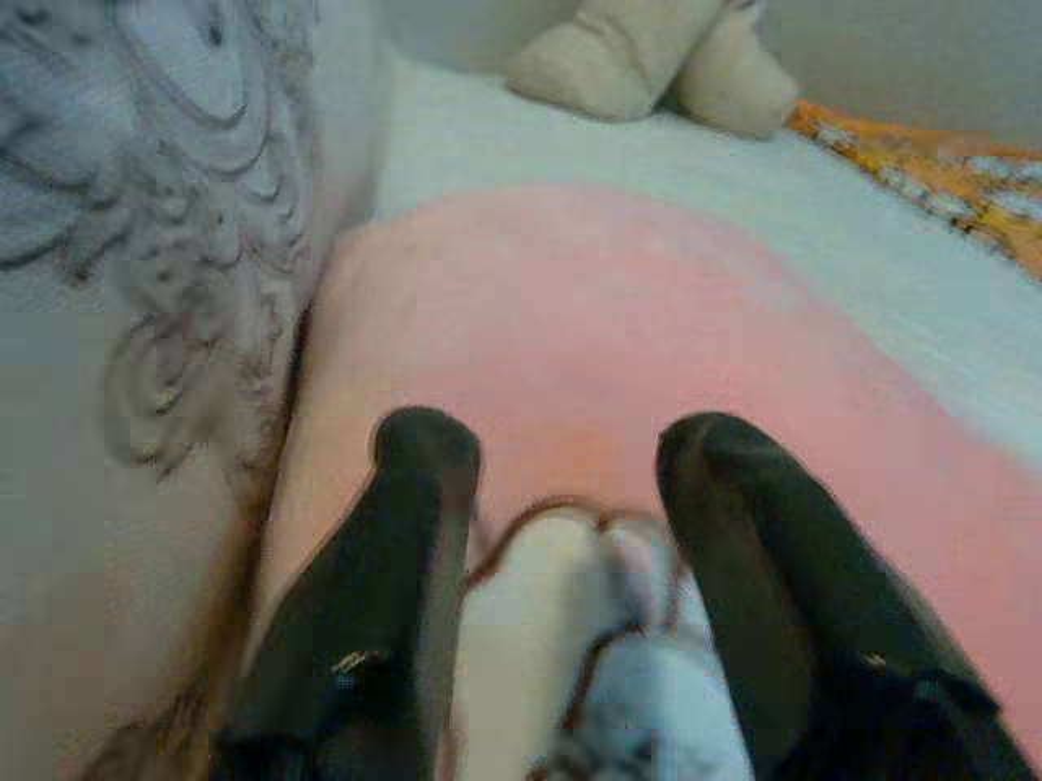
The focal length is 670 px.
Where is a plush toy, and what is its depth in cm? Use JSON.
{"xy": [606, 65], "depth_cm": 97.5}
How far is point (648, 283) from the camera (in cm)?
24.8
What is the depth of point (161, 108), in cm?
12.4
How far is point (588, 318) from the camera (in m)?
0.222
